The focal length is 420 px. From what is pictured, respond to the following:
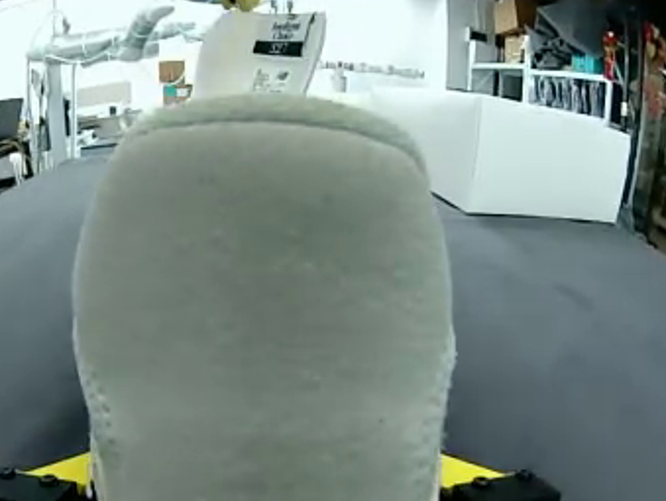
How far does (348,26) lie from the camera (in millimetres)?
4289

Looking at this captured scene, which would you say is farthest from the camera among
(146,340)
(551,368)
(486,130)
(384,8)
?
(384,8)

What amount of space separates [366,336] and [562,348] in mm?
215

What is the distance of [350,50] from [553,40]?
2268 millimetres

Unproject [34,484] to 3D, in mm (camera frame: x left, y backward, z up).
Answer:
(61, -59, -48)

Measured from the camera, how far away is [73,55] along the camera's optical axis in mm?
1445

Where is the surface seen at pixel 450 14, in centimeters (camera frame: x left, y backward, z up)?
(-154.0, -436.1, 290.9)

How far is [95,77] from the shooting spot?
370.0cm

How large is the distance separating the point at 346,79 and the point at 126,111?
231.1cm

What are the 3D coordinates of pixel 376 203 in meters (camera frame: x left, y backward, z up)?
(-0.007, -0.062, 0.007)

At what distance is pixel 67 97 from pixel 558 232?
2.218m

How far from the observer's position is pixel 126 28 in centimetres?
136.9

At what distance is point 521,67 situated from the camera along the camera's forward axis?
11.945ft

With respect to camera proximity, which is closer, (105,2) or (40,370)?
(40,370)

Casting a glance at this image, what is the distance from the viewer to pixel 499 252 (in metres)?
0.363

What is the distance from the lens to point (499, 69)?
4163mm

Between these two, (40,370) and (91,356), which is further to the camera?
(40,370)

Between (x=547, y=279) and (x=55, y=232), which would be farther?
(x=55, y=232)

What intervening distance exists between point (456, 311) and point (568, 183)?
367 mm

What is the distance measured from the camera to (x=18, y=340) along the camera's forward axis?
0.179 metres

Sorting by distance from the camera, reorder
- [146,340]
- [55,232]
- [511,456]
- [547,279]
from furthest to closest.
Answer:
1. [55,232]
2. [547,279]
3. [511,456]
4. [146,340]

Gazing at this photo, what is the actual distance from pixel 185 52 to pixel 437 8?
3042 millimetres

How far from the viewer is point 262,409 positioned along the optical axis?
55mm
